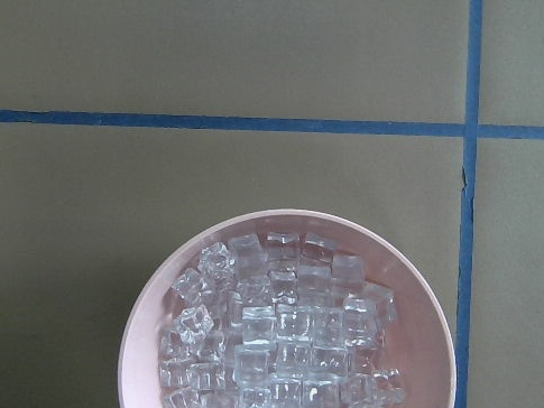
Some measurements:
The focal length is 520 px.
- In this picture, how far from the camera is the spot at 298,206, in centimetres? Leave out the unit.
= 40.7
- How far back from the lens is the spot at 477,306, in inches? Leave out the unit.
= 16.2
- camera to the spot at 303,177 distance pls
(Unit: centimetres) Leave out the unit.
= 40.6
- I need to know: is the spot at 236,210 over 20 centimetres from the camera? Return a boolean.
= true
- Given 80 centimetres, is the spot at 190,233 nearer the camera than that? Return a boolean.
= true
